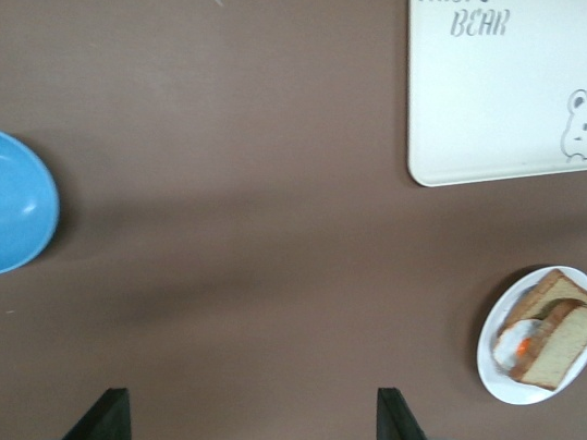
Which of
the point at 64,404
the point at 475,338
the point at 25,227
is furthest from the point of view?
the point at 475,338

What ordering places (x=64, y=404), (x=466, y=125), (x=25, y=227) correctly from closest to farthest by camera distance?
(x=25, y=227), (x=64, y=404), (x=466, y=125)

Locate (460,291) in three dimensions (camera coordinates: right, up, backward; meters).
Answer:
(0.238, -0.102, -0.604)

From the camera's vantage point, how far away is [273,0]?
46.0cm

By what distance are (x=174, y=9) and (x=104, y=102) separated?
11.9 centimetres

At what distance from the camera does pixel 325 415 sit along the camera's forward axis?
22.63 inches

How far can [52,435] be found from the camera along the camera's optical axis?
0.469 metres

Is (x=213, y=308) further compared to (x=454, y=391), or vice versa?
(x=454, y=391)

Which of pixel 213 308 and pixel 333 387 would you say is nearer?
pixel 213 308

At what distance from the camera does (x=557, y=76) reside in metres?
0.580

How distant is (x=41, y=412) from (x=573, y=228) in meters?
0.760

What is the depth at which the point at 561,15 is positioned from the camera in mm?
563

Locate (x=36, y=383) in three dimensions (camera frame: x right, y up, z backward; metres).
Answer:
(-0.289, -0.184, -0.454)

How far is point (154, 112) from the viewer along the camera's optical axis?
443 mm

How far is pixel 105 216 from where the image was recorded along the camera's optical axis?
44.6 centimetres

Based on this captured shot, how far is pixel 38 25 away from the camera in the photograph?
399mm

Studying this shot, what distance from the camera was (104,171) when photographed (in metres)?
0.438

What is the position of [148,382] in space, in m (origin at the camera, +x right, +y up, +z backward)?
(-0.174, -0.195, -0.492)

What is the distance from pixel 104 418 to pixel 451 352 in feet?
1.941

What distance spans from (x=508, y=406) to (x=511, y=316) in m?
0.175

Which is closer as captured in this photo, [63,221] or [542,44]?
[63,221]

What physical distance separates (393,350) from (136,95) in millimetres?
461

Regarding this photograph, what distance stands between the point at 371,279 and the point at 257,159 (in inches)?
8.61
